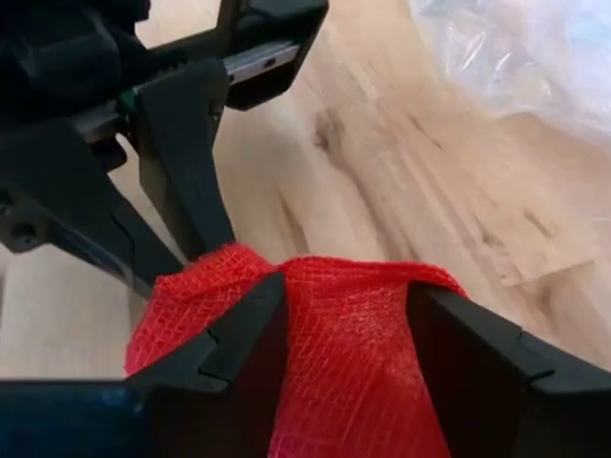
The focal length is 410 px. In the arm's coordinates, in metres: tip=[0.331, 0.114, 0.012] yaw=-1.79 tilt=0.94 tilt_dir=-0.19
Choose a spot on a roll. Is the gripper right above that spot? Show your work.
Roll: at (335, 337)
Spot straight below the gripper: (354, 296)
Error right in the image: about -0.005 m
Error up in the image: about -0.012 m
Image right, in the arm's axes = (cos(yaw), sin(yaw)) = (cos(-1.79), sin(-1.79)) = (-0.217, -0.976)
Image up, in the arm's axes = (-sin(yaw), cos(yaw)) = (0.976, -0.217)
Move = error right * image right + error up * image up = -0.005 * (-0.217, -0.976) + (-0.012) * (0.976, -0.217) = (-0.011, 0.007) m
Target = tip + move = (0.331, 0.114) + (-0.011, 0.007) = (0.320, 0.121) m
Length of the move = sqrt((-0.011)^2 + 0.007^2) = 0.013 m
Lined up (within 0.02 m)? 0.013 < 0.02, so yes
